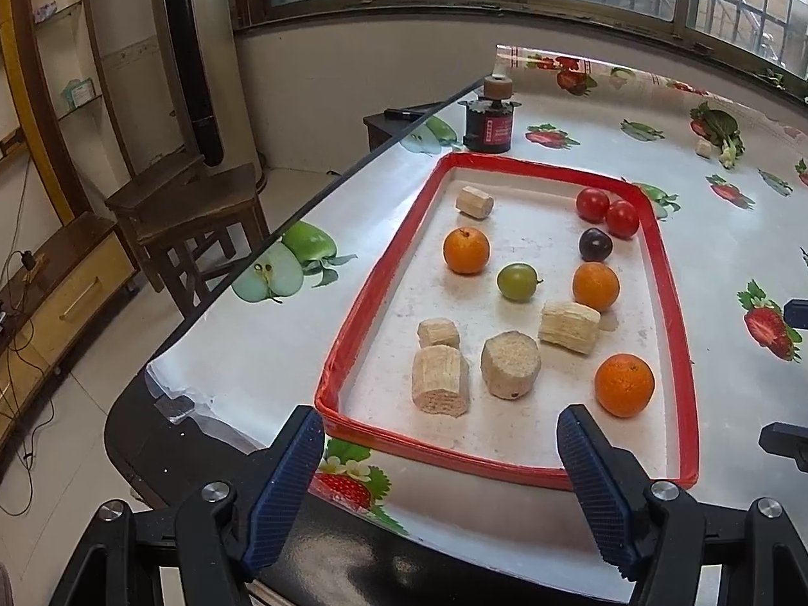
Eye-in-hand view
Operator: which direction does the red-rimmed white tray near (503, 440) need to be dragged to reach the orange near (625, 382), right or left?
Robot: Right
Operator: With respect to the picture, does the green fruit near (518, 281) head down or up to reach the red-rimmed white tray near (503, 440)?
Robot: Down
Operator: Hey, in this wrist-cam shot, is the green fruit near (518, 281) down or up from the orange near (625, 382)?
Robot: Up
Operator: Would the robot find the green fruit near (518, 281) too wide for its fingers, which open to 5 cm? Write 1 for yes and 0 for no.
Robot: 0
